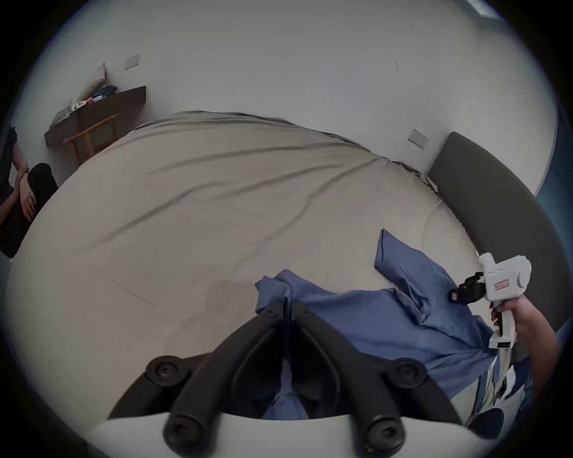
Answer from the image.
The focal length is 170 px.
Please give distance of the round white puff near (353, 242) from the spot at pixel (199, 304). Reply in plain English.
I can't tell, because I don't see any round white puff.

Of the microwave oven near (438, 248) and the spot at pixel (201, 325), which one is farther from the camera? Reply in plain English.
No microwave oven in view, so I can't say.

Which is nearest the camera out of the spot at pixel (213, 218) and the blue shirt near (388, 321)? Reply in plain English.
The nearer one is the blue shirt near (388, 321).

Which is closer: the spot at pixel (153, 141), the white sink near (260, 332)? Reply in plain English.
I'd need a view that shows the white sink, and this one doesn't.

